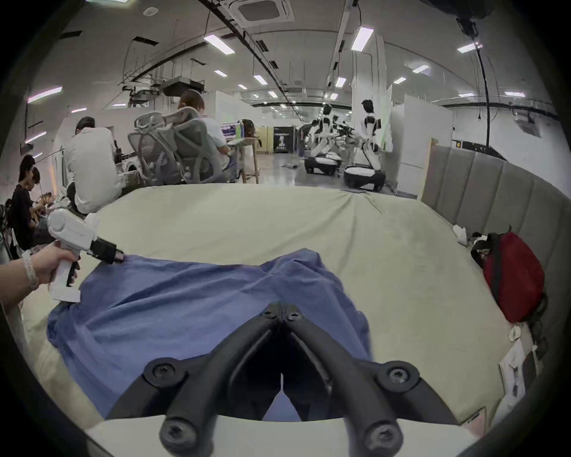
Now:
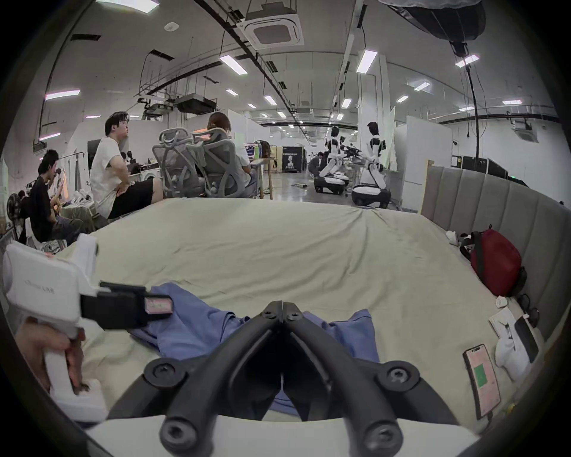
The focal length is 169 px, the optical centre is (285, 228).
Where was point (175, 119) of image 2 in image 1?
[161, 103]
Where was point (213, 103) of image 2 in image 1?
[201, 85]
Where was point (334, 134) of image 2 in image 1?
[326, 112]
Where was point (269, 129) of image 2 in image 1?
[261, 109]
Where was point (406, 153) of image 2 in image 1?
[403, 134]
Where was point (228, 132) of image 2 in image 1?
[201, 111]
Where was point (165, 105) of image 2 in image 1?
[151, 90]
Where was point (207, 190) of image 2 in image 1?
[182, 176]
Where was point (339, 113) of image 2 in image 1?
[333, 93]
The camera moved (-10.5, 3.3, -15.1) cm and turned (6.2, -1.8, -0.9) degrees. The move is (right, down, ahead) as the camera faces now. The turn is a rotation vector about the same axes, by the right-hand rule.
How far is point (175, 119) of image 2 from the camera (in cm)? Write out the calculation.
Same point in image 1: (161, 103)
Lens distortion: too large to triangulate
Depth by eye ≈ 527.1 cm
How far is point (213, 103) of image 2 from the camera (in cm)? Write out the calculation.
Same point in image 1: (201, 85)
Lens distortion: too large to triangulate
Depth by eye ≈ 542.1 cm
